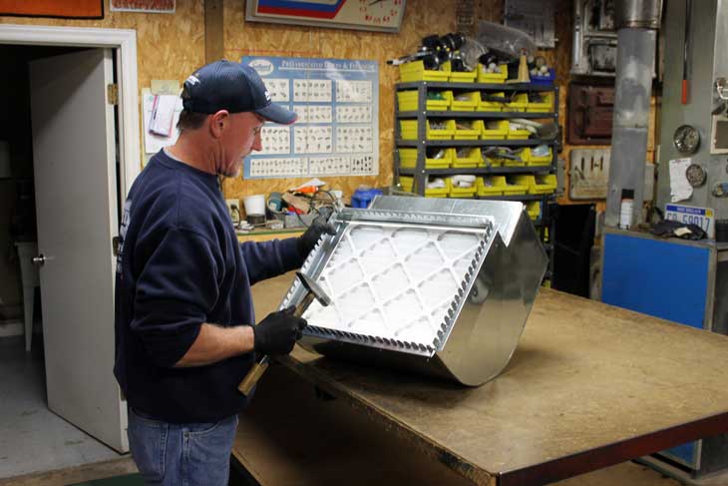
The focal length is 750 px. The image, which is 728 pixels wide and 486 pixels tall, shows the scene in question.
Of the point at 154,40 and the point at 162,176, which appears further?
the point at 154,40

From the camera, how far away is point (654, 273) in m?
3.40

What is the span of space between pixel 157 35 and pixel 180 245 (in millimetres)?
2296

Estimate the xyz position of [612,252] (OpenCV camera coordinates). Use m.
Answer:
(1.19, 0.05, 3.61)

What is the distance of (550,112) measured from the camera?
4.32 meters

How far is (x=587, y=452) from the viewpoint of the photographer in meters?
1.34

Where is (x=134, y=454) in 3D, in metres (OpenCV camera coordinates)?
(-0.53, 0.49, 1.75)

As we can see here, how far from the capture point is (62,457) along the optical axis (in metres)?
3.52

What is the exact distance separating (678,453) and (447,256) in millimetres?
2006

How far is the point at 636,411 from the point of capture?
4.98ft

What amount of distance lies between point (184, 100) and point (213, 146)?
0.11 m

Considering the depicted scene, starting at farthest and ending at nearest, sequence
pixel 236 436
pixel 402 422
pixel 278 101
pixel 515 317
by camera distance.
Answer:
pixel 278 101 → pixel 236 436 → pixel 515 317 → pixel 402 422

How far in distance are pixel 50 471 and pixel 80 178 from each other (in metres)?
1.34

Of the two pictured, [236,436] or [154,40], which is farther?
[154,40]

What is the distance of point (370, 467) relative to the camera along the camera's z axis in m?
2.33

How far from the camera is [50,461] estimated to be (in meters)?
3.48

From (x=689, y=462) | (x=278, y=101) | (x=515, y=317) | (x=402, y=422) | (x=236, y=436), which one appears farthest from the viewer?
(x=278, y=101)

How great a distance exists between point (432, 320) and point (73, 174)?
2.56m

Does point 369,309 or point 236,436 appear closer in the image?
point 369,309

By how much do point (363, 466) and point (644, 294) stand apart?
1.77 m

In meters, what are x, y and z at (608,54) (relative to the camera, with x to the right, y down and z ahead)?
(1.51, -1.16, 4.64)

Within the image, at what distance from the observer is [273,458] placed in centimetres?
242

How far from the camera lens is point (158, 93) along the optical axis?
3.46 m
